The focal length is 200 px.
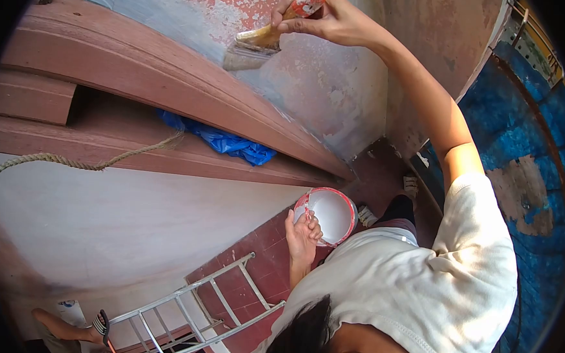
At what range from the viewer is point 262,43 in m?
0.230

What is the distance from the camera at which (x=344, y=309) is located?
178 millimetres

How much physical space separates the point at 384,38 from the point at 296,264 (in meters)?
0.414

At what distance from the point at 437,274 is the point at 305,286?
0.664 ft

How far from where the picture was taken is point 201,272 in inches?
78.37

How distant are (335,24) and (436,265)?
27.6cm

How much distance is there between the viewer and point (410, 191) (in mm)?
1089

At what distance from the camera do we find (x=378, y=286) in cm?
18.3

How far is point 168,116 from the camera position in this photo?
229 mm

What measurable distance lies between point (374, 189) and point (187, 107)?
4.475ft

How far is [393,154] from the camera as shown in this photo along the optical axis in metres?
1.196

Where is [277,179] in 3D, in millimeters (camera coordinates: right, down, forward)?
(-11, 8, 492)

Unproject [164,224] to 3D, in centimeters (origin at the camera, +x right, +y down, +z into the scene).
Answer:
(-44.2, 18.0, 63.3)

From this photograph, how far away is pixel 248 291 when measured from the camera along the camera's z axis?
1.587 metres

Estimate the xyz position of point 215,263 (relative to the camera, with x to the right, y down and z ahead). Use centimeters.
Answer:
(-69.3, 91.1, 184.5)

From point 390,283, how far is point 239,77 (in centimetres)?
38.3

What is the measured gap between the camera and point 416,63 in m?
0.172
